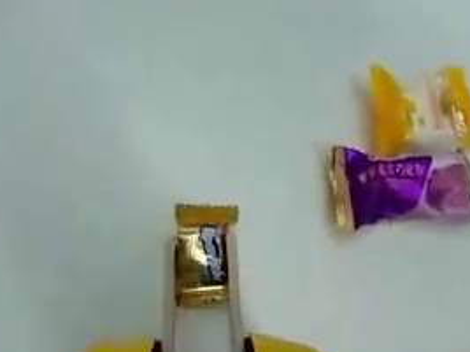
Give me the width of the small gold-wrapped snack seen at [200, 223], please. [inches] 0.8 in
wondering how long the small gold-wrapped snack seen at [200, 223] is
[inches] 1.7 in
